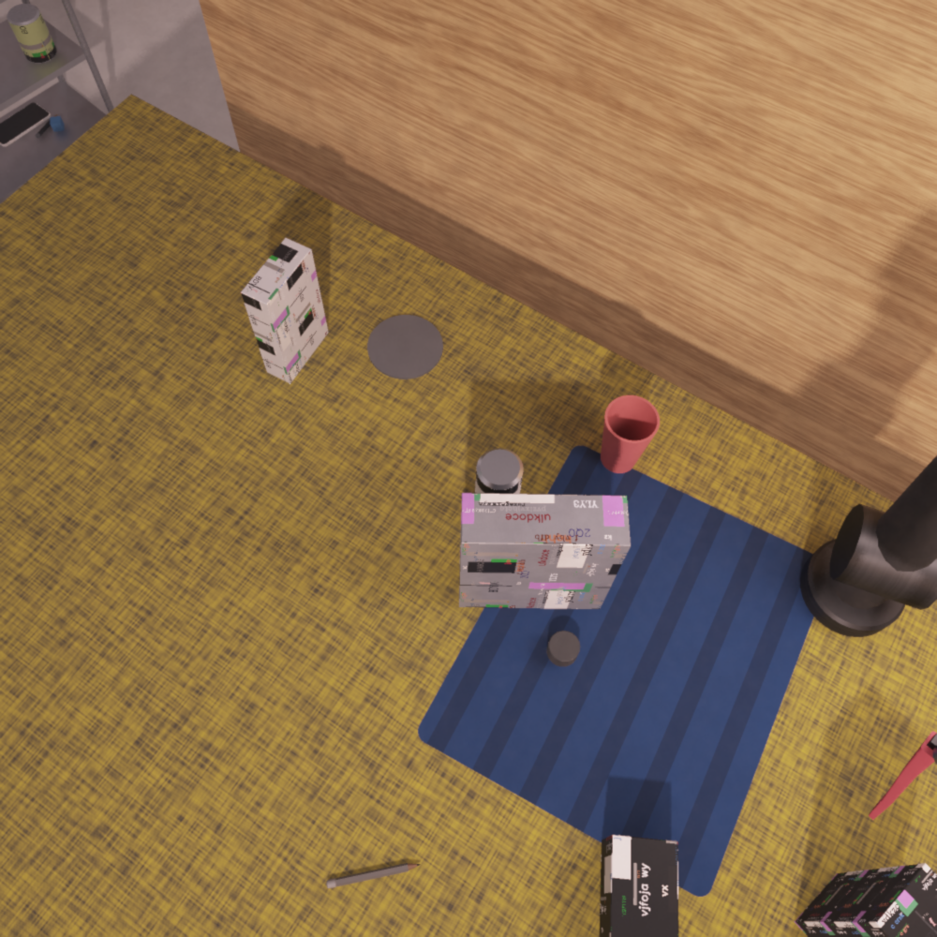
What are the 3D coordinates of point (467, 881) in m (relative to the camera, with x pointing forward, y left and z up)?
(0.944, 0.001, -0.434)

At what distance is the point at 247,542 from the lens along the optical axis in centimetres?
110.9

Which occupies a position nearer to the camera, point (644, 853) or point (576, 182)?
point (644, 853)

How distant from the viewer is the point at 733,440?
118.8 cm

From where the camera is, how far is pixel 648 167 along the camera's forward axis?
1.217 meters

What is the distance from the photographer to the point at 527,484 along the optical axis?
1153 millimetres

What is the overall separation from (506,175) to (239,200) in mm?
410

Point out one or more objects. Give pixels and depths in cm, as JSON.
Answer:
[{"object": "coaster", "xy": [405, 347], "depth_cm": 123.9}, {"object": "cylinder", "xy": [563, 648], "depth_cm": 103.1}]

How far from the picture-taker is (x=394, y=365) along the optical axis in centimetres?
122.5

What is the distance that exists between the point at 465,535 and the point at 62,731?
1.694 ft

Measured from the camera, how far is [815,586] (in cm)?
106.1

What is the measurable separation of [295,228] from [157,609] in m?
0.599

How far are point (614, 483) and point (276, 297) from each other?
1.574 feet

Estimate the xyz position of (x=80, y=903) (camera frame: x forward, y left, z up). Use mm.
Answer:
(927, 401, -450)

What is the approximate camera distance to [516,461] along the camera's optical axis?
101.7 centimetres

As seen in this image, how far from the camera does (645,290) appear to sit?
4.647 ft

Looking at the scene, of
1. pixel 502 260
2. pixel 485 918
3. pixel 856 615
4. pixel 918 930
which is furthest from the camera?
pixel 502 260

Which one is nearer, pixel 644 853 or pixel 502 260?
pixel 644 853
